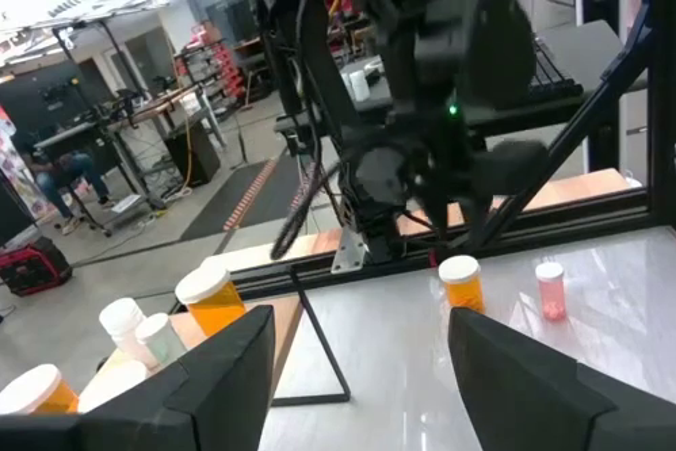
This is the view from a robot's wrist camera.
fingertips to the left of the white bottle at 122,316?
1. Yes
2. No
2
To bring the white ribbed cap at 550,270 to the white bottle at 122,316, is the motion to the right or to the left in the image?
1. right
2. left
2
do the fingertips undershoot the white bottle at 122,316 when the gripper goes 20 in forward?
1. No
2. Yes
1
